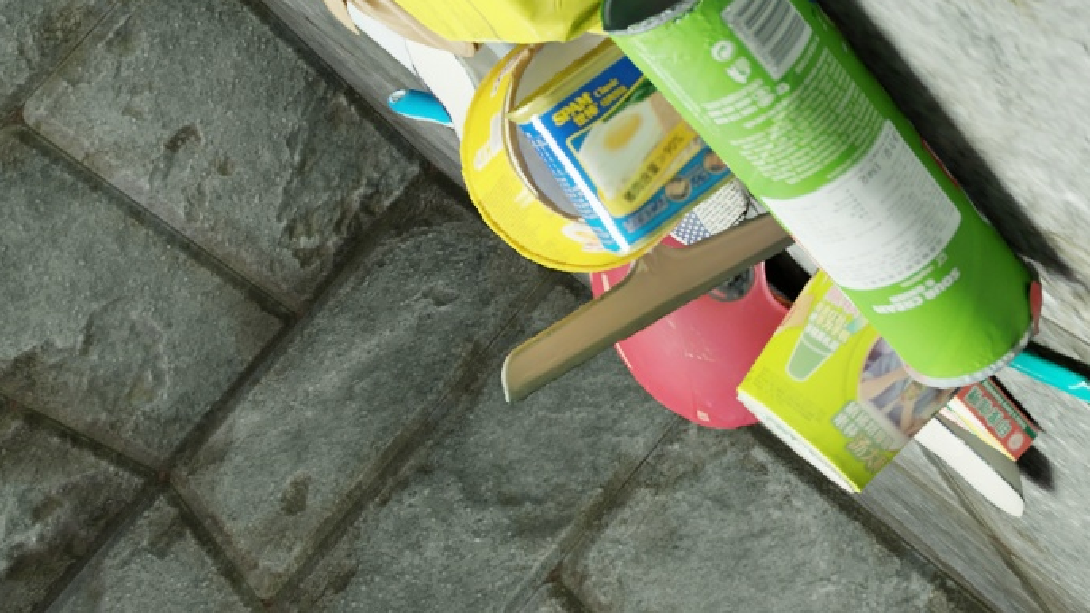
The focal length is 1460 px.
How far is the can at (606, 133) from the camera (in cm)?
67.6
